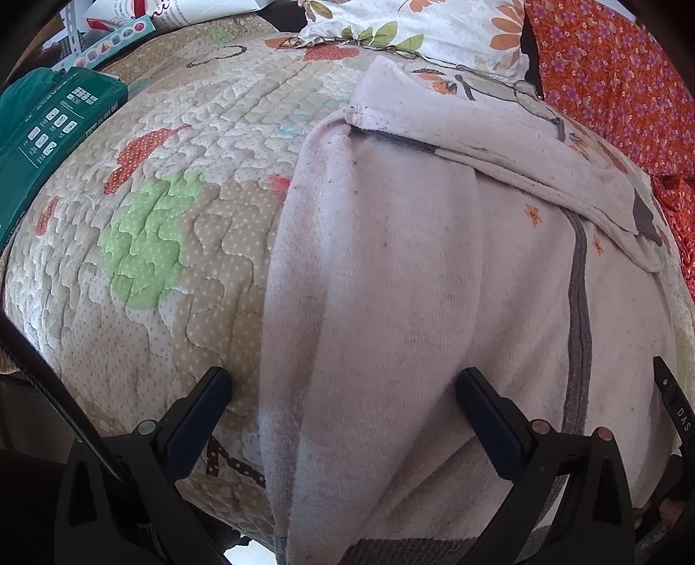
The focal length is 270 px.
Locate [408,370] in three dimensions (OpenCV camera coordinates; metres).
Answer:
(0.027, 0.033, 0.106)

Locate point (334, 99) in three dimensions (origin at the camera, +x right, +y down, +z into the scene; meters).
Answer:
(-0.010, -0.197, 0.223)

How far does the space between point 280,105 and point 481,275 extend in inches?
9.29

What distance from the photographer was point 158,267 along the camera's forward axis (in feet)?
0.392

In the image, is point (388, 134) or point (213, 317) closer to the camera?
point (213, 317)

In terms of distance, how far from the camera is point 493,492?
0.268 ft

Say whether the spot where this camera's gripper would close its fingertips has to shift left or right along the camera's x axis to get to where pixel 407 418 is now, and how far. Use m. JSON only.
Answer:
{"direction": "right", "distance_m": 0.026}

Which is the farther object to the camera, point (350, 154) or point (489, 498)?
point (350, 154)

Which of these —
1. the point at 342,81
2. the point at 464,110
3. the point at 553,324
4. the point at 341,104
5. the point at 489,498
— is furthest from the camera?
the point at 342,81

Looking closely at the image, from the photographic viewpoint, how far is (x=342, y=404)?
99 millimetres

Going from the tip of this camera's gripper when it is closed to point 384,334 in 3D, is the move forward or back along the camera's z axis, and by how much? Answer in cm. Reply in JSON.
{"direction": "back", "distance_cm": 2.0}

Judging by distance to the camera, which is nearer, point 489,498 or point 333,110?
point 489,498

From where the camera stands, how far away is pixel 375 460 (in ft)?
0.293

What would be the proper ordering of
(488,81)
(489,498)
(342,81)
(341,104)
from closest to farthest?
(489,498), (341,104), (342,81), (488,81)

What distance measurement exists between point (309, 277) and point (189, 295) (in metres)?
0.061

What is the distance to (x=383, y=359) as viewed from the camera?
0.107 metres

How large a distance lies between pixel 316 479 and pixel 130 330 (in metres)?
0.116

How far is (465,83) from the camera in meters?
0.259

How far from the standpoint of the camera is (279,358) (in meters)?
0.105

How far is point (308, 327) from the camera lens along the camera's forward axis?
0.111 metres

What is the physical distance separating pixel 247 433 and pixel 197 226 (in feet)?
0.365

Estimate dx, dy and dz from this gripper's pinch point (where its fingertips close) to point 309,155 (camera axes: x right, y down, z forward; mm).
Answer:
(-20, -114, 10)

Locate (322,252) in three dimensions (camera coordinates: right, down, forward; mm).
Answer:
(-10, -18, 119)

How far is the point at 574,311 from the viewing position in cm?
12.2

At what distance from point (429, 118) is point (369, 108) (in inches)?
2.02

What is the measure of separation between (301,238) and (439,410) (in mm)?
97

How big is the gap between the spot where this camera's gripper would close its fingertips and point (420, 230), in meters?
0.081
